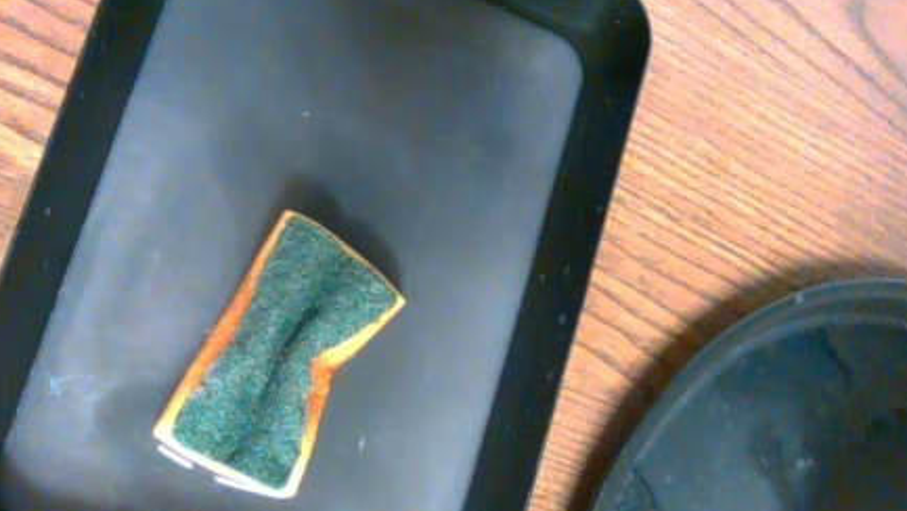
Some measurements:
Determine the length of the sponge. Tell me briefly.
9.1 centimeters end to end.
Determine whether the sponge is narrower than 2 centimeters.
No
